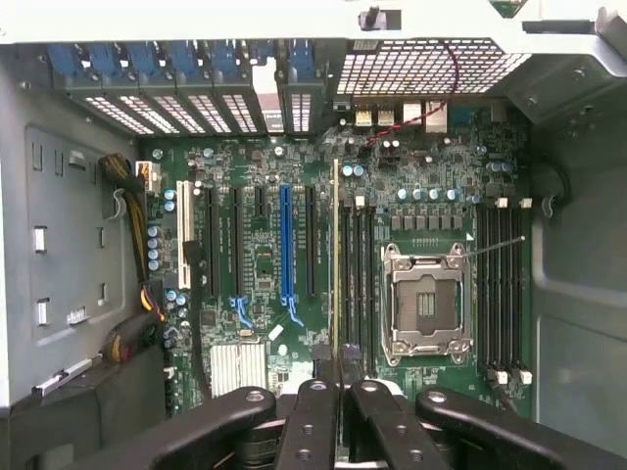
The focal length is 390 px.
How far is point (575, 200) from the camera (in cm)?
27.9
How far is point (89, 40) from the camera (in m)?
0.169
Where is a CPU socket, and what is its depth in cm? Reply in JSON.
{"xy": [425, 293], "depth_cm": 32.2}
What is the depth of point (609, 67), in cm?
19.0
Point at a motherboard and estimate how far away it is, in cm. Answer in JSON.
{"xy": [412, 269], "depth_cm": 31.9}
